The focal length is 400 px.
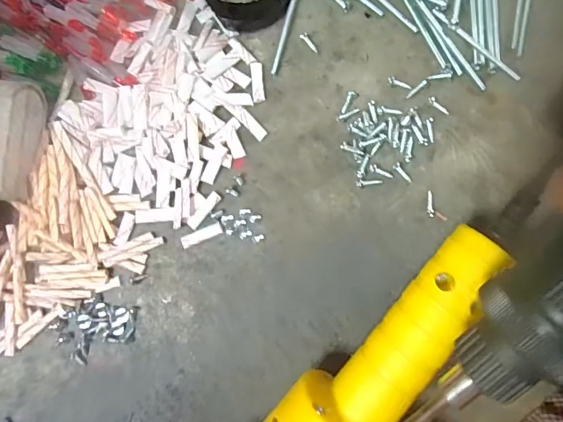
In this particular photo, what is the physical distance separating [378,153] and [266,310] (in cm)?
10.7

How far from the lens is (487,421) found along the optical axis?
202 mm

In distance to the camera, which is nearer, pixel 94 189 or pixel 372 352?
pixel 372 352

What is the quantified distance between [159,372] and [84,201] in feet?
0.332

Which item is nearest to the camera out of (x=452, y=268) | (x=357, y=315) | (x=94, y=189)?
(x=452, y=268)

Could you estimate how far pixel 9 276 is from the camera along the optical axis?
23.9 centimetres

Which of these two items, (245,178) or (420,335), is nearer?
(420,335)

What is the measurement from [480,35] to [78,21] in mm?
225

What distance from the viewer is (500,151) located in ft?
0.690

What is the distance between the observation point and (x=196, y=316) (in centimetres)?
22.7

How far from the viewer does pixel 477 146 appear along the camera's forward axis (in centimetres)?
21.2

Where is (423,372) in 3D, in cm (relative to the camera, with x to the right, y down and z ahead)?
(6.1, 6.9, 16.6)

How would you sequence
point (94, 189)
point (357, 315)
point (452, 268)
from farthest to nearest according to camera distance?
1. point (94, 189)
2. point (357, 315)
3. point (452, 268)

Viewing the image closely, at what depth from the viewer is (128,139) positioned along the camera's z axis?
0.779ft

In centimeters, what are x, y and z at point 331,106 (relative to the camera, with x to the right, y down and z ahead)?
(3.0, -6.0, 22.7)

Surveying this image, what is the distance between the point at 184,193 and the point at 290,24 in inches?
4.51

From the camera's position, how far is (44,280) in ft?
0.776

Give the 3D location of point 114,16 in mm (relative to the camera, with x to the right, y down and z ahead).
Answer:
(-93, -111, 240)

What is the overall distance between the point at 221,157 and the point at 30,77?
116mm

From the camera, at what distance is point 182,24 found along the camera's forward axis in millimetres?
239

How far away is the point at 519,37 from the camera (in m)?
0.211

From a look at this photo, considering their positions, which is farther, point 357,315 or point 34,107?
point 34,107

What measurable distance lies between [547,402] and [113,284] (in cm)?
33.7
